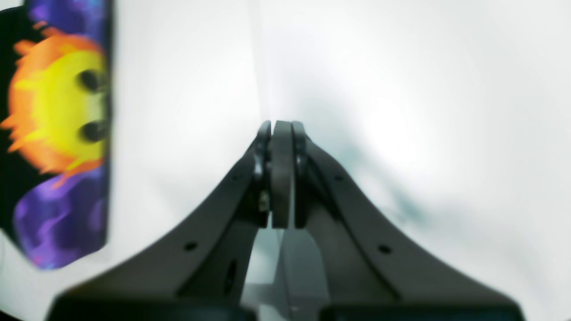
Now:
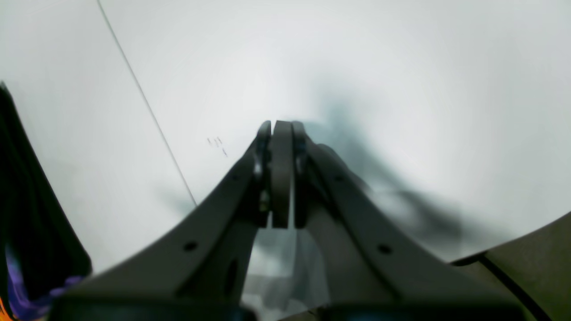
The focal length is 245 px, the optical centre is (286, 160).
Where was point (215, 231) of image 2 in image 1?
on the gripper
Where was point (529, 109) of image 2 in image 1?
out of view
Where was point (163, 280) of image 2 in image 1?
on the gripper
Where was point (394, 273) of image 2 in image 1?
on the gripper
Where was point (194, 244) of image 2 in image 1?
on the gripper
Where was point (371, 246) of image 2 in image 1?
on the gripper
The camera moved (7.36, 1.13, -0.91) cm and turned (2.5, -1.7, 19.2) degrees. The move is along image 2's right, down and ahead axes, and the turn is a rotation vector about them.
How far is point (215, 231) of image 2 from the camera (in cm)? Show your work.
Same point in image 1: it moves with the camera, so can't triangulate
Depth ≈ 6.2 cm
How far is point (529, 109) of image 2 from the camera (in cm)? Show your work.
Same point in image 1: out of view, so can't triangulate
Depth ≈ 12.2 cm
